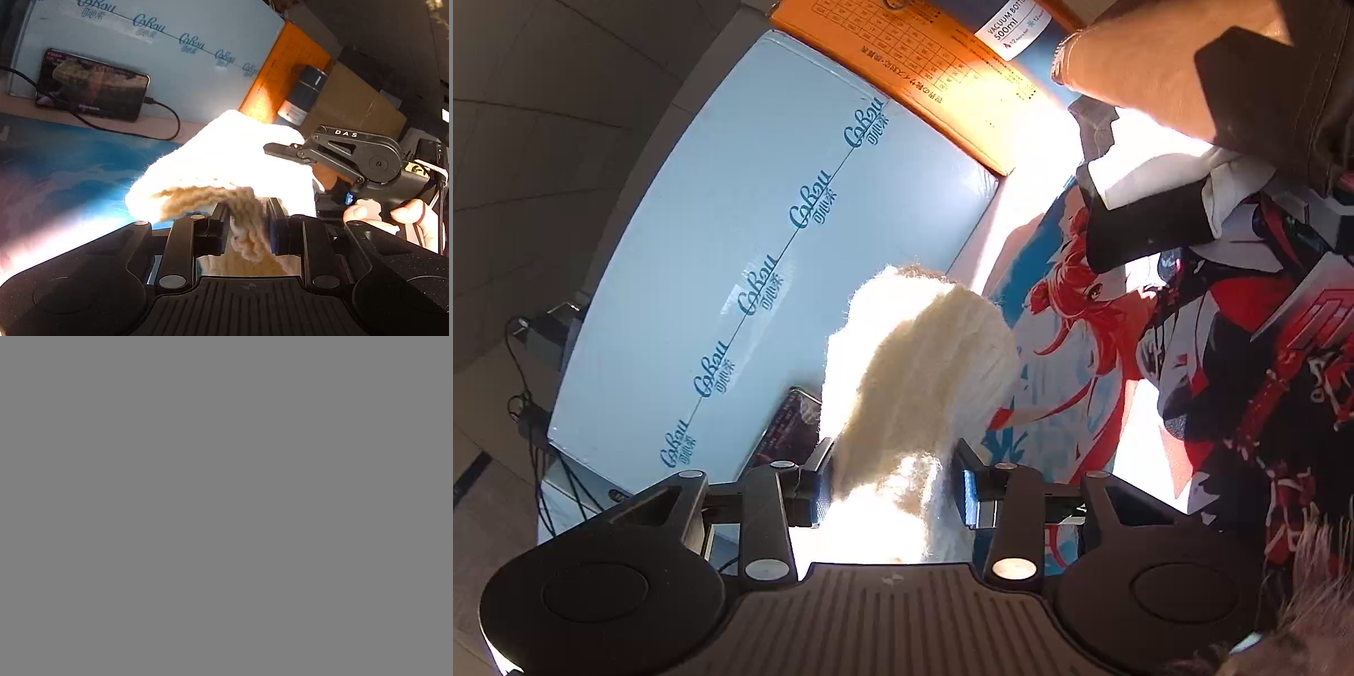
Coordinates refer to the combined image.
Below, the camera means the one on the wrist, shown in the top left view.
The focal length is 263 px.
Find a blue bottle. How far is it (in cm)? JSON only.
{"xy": [301, 96], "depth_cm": 59.4}
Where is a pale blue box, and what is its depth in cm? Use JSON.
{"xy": [137, 16], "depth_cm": 29.3}
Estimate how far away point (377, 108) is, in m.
0.748
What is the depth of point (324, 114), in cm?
69.2
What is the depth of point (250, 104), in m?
0.592
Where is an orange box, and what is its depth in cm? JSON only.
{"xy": [295, 67], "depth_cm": 60.7}
